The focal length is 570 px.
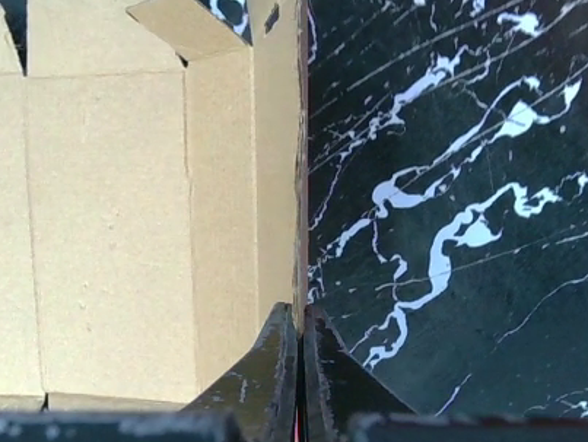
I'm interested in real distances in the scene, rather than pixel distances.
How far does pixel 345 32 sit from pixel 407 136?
6.2cm

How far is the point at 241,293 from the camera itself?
28.8cm

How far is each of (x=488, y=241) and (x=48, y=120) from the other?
235 millimetres

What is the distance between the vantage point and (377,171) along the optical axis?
299 mm

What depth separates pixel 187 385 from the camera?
0.296 meters

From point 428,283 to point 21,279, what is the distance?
0.216m

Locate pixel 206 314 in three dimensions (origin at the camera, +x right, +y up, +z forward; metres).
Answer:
(-0.044, -0.048, 0.291)

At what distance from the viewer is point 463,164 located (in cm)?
29.6

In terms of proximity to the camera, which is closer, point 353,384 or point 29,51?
point 353,384

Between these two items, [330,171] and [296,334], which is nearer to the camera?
[296,334]

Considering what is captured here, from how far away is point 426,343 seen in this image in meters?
0.301

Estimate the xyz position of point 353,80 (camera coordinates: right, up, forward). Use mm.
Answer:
(31, 72, 298)

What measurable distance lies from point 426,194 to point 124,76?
164mm

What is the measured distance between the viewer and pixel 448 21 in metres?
0.293

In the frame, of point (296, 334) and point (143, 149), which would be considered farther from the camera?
point (143, 149)

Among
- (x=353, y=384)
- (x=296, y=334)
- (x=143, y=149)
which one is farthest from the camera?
(x=143, y=149)

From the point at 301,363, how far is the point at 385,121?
8.32 inches

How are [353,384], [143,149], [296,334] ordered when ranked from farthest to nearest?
[143,149] > [296,334] > [353,384]

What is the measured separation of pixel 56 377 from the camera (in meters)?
0.304

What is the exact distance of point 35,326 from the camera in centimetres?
30.5

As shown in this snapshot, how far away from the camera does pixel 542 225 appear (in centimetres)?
29.4

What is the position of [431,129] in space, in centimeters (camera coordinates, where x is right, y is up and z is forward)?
(7.1, 4.7, 29.6)

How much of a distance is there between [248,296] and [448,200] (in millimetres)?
115
